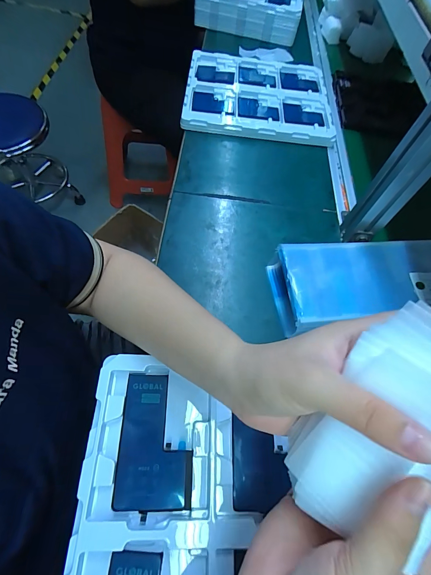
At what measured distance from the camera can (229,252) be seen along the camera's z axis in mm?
456

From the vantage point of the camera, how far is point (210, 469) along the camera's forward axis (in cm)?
25.8

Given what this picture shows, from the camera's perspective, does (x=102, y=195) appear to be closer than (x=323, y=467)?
No

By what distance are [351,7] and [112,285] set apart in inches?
43.77

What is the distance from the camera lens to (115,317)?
275 millimetres

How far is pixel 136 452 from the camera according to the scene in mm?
256

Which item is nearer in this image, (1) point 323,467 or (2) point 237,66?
(1) point 323,467

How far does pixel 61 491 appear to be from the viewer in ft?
0.83

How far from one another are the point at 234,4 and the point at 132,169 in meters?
0.89

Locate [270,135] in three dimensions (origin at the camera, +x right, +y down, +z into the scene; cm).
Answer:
(11.1, -31.0, 58.9)

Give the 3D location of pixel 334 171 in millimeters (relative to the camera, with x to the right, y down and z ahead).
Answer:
(238, -233, 579)

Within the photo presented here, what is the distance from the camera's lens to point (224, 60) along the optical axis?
69.3cm

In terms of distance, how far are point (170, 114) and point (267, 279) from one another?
0.82 m

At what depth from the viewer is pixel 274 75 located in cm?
69.2

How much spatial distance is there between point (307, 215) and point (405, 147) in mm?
169

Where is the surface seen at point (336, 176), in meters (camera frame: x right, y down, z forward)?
(0.240, -0.221, 0.575)

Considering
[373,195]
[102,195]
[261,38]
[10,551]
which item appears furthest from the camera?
[102,195]

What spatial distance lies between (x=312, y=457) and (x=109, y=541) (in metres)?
0.18

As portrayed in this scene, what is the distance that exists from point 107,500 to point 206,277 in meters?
0.28

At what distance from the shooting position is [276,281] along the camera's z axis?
0.43 metres

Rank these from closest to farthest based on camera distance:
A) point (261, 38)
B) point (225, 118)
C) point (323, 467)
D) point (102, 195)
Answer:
point (323, 467) → point (225, 118) → point (261, 38) → point (102, 195)

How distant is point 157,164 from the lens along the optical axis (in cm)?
146.0
